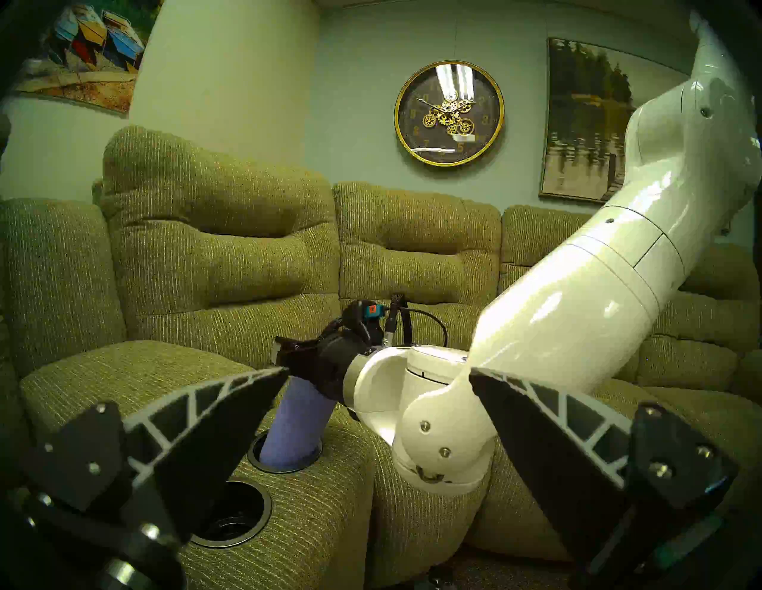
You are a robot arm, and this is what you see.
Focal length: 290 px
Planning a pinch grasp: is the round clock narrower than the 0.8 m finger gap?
Yep.
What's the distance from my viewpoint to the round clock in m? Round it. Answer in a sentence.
Looking through the camera, the round clock is about 1.5 m away.
